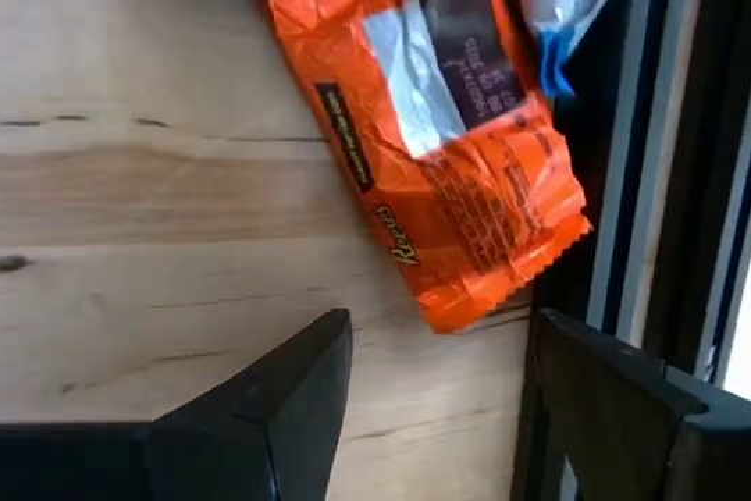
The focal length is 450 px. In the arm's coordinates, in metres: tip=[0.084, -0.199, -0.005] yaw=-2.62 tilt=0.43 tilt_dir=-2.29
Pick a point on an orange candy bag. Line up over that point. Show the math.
Orange candy bag: pixel (438, 167)
Going straight down, the gripper lands at: (448, 327)
Error right in the image ≈ -0.007 m
Error up in the image ≈ 0.038 m
Image right, in the arm's axes = (cos(yaw), sin(yaw)) = (cos(-2.62), sin(-2.62)) = (-0.867, -0.498)
Image up, in the arm's axes = (-sin(yaw), cos(yaw)) = (0.498, -0.867)
Move = error right × image right + error up × image up = -0.007 × (-0.867, -0.498) + 0.038 × (0.498, -0.867) = (0.025, -0.029) m
New position = tip + move = (0.084, -0.199) + (0.025, -0.029) = (0.109, -0.228) m
Distance to move = √(0.025² + (-0.029)²) = 0.038 m
Lined up before the move (within 0.02 m)? 0.038 ≥ 0.02, so no
